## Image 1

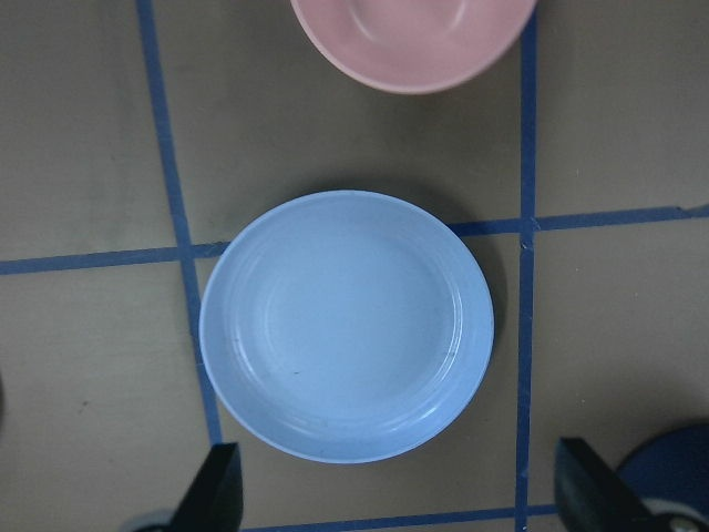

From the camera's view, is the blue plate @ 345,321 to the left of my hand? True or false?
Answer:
true
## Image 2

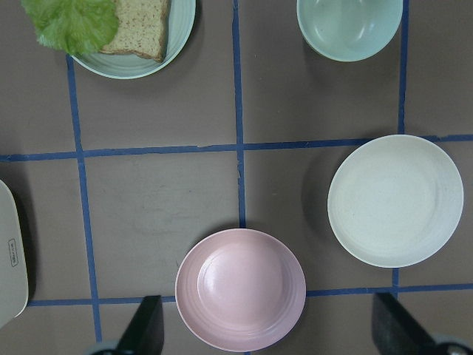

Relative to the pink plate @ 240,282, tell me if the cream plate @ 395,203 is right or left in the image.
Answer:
right
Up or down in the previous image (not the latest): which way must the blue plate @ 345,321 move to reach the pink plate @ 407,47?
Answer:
up
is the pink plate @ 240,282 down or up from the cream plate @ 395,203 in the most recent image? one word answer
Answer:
down
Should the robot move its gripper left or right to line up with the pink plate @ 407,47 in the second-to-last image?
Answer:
right
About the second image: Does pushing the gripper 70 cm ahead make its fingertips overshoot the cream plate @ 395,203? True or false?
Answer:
true
